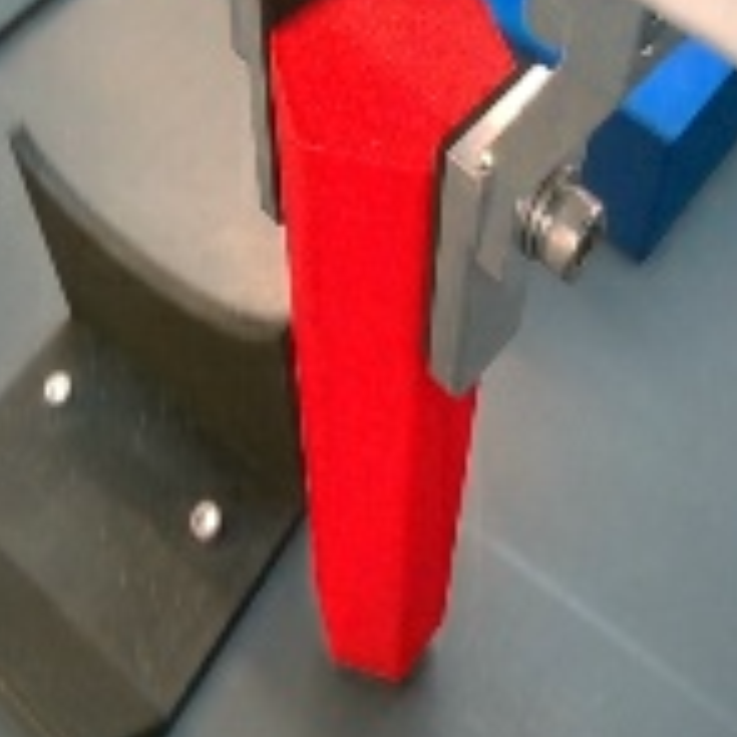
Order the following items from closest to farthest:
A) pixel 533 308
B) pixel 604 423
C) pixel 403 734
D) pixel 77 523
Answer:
1. pixel 403 734
2. pixel 77 523
3. pixel 604 423
4. pixel 533 308

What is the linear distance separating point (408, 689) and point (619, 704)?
0.216 feet

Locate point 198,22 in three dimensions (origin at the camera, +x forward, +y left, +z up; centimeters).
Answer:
(41.9, 9.1, 13.9)

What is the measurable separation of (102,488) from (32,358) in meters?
0.06

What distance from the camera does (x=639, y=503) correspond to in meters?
0.28

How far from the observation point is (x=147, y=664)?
0.802ft

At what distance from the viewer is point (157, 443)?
0.930 ft

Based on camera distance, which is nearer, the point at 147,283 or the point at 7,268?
the point at 147,283

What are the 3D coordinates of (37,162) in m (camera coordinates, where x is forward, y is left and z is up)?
(0.265, 0.113, 0.053)

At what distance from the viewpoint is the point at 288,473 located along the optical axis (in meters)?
0.26

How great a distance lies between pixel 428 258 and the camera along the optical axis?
0.13 m

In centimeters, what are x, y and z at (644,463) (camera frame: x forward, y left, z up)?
(28.4, -10.0, -2.6)

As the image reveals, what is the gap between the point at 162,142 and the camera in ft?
1.23

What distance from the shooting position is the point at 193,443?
0.929 ft

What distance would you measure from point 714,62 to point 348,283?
0.791 ft

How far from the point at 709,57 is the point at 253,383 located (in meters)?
0.21

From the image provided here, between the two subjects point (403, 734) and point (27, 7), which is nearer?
point (403, 734)

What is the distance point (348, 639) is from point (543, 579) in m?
0.08

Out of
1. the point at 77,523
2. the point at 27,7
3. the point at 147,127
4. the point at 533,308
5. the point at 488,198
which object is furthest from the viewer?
the point at 27,7

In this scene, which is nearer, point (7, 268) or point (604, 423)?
point (604, 423)

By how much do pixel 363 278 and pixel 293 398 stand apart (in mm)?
110

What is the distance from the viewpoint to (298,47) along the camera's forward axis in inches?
5.15

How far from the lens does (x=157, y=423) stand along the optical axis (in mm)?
288
